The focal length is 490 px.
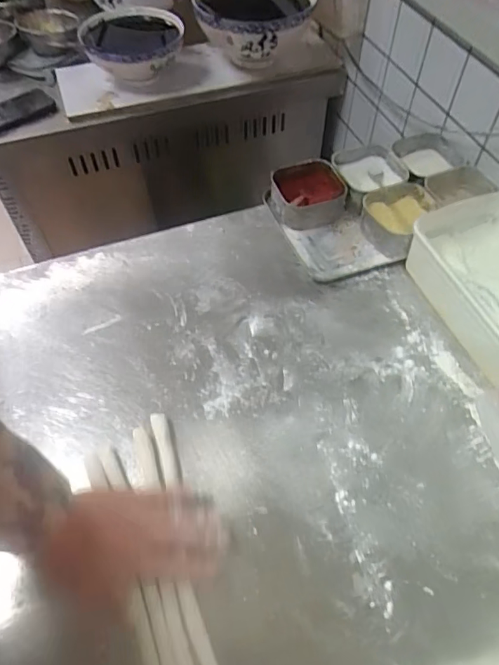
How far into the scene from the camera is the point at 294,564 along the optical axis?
49.5 centimetres

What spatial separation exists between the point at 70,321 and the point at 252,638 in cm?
44.5

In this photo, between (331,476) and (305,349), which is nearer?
(331,476)

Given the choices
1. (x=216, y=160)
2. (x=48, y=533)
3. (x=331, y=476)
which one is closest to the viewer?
(x=48, y=533)

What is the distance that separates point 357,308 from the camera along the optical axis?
2.213 feet

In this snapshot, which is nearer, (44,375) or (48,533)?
(48,533)

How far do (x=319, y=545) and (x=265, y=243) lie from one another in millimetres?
423

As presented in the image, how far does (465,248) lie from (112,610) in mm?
633

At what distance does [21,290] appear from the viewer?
0.708 metres

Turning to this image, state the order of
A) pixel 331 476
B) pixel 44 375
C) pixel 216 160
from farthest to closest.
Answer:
pixel 216 160
pixel 44 375
pixel 331 476

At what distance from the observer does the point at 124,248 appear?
2.396 ft

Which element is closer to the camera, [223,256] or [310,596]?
[310,596]

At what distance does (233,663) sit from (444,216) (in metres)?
0.591

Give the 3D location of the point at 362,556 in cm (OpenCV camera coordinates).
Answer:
(11.6, 23.1, 49.9)

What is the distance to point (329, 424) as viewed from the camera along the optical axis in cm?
58.0

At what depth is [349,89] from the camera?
100.4 cm

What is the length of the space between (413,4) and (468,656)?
90.1cm

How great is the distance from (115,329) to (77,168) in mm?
470

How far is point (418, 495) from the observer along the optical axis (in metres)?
0.533

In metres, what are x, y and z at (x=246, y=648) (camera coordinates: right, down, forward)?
(-0.003, 0.297, 0.457)

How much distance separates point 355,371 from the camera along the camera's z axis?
62.0 centimetres

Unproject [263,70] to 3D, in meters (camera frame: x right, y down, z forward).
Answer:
(0.027, -0.504, 0.933)

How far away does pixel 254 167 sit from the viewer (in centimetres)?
111.7
